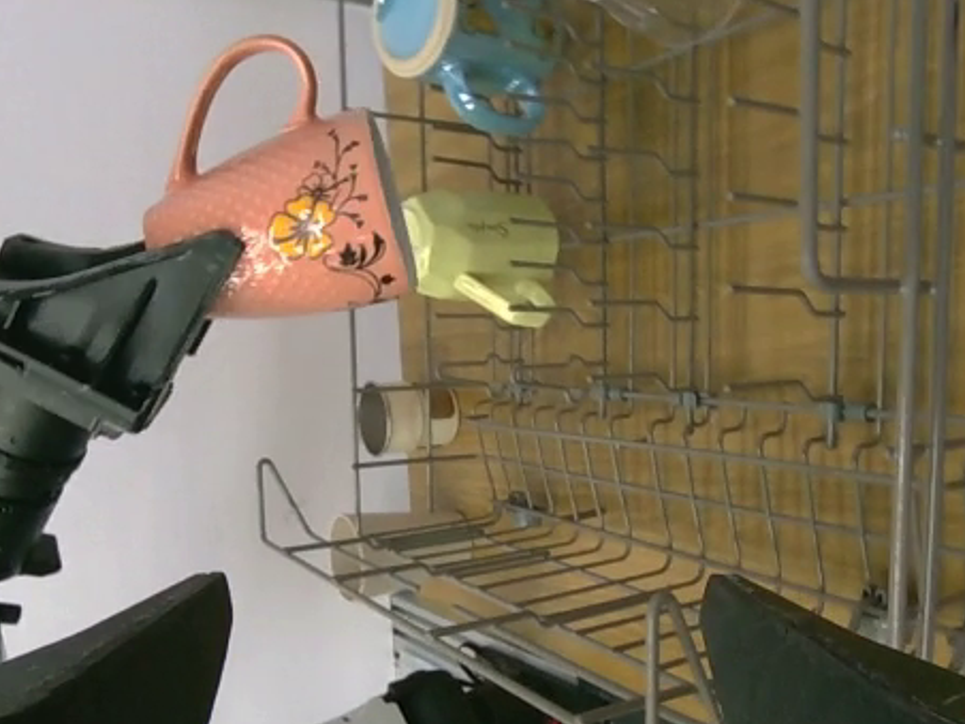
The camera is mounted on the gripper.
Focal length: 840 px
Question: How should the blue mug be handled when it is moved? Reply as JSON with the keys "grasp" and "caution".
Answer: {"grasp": "hold it by the handle or around the body", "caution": "lift it clear of the wire prongs and set it down gently, as it could chip"}

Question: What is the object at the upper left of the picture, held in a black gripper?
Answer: It is a pink mug decorated with a yellow flower.

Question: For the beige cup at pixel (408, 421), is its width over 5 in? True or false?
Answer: false

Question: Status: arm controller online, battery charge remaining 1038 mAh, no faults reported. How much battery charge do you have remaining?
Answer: 1038 mAh

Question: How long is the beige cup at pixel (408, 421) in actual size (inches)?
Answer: 4.2

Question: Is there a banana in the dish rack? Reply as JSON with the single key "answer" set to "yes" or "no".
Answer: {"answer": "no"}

